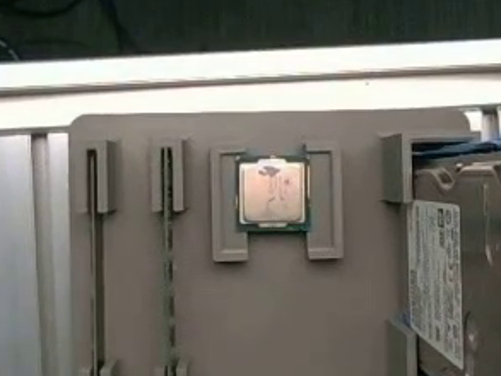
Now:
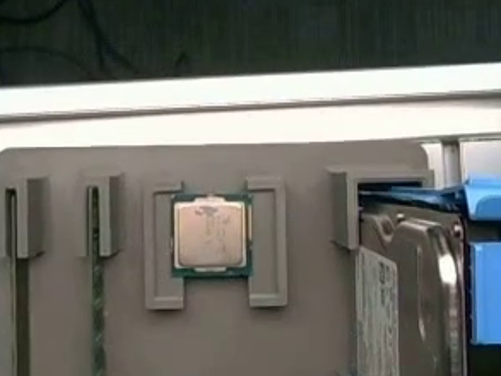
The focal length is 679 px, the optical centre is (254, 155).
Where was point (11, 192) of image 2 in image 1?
[91, 152]
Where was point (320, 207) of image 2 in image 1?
[371, 169]
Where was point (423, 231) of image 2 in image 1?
[489, 170]
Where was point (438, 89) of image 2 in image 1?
[478, 62]
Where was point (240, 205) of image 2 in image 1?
[299, 166]
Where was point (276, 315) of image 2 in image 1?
[332, 267]
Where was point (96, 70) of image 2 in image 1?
hidden
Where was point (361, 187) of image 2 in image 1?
[414, 147]
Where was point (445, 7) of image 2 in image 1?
[457, 1]
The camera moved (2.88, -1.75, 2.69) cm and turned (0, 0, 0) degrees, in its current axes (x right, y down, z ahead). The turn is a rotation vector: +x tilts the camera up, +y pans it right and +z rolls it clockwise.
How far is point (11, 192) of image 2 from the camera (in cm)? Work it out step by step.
Match in image 1: (91, 152)
Lens distortion: small
Without the rotation = (91, 152) rotated by (0, 0, 0) degrees = (91, 152)
Disparity in x = 91 - 11 = 80 px
Pixels from centre = 91 - 254 = -163 px
Depth = (focal length * move right - pixels from centre * move ahead) / disparity = (679 * 2.88 - (-163) * 2.69) / 80 = (1955.52 - (-438.47)) / 80 = 2393.99 / 80 = 29.9 cm
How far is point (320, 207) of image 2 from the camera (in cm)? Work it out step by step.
Match in image 1: (371, 169)
Lens distortion: small
Without the rotation = (371, 169) rotated by (0, 0, 0) degrees = (371, 169)
Disparity in x = 371 - 320 = 51 px
Pixels from centre = 371 - 254 = 117 px
Depth = (focal length * move right - pixels from centre * move ahead) / disparity = (679 * 2.88 - 117 * 2.69) / 51 = (1955.52 - 314.73) / 51 = 1640.79 / 51 = 32.2 cm
